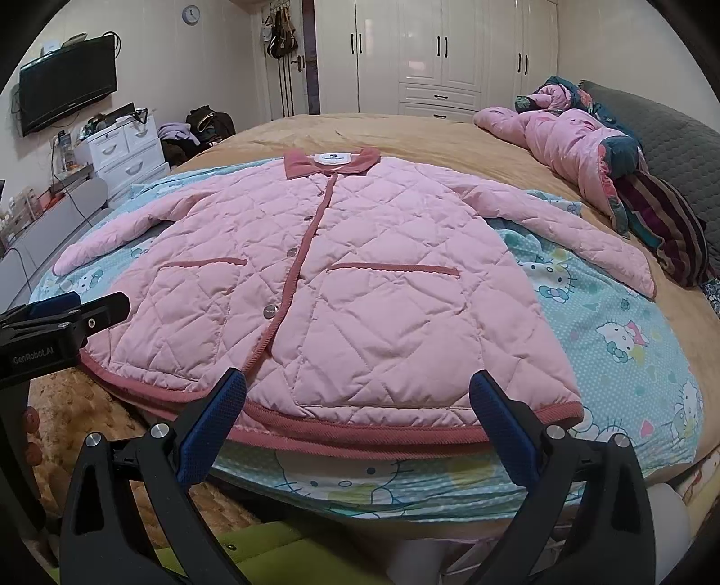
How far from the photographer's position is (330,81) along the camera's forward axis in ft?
6.751

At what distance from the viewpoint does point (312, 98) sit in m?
2.296

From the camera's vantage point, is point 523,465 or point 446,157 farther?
point 446,157

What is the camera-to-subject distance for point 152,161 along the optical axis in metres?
1.238

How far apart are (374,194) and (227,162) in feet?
2.051

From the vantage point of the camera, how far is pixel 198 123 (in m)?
1.673

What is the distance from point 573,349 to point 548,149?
90.0 centimetres

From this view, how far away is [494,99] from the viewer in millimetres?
1865

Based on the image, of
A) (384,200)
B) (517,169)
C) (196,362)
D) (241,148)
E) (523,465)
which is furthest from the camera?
(241,148)

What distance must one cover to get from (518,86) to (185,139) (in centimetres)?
284.3

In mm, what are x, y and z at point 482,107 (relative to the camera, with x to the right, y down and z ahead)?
(1169, -1769, 1965)

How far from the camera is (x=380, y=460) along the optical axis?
18.3 centimetres

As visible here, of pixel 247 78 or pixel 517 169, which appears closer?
pixel 517 169

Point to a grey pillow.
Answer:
(675, 130)

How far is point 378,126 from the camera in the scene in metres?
1.141

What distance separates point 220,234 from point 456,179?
42.6 cm

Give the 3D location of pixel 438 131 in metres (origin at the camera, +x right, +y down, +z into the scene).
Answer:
(0.380, -0.776, 1.100)

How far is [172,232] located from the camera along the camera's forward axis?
375mm
